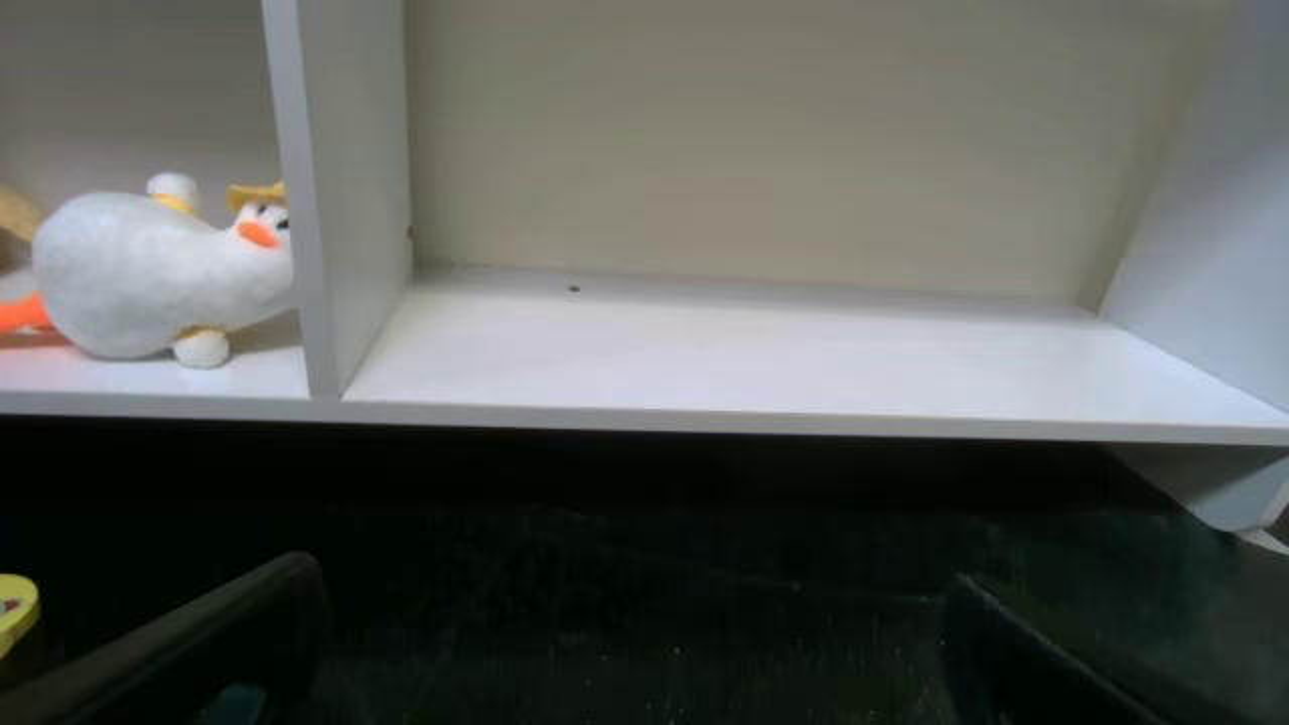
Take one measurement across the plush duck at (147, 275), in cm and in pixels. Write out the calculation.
Physical size: about 8.8 cm
Edge pixels: (140, 356), (157, 175)
Size in the image = sqrt((157 - 140)^2 + (356 - 175)^2) = 182 px
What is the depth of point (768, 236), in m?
0.495
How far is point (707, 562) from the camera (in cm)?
36.2
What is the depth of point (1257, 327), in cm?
41.1
